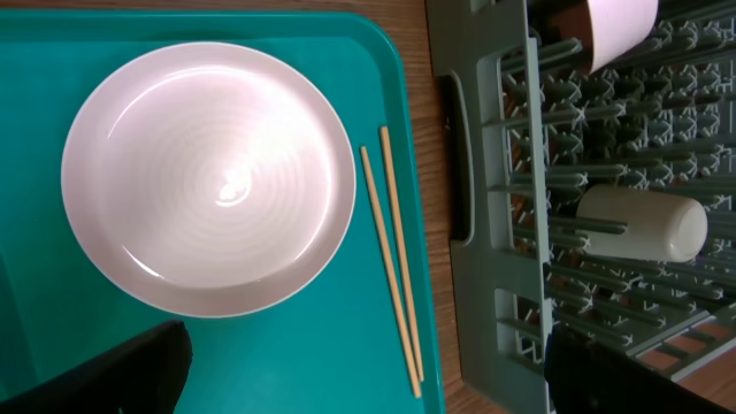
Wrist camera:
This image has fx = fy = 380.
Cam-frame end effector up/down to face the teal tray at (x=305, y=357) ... down
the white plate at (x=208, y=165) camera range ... 26 cm
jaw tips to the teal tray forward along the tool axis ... 15 cm
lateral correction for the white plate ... left
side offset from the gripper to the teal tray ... left by 5 cm
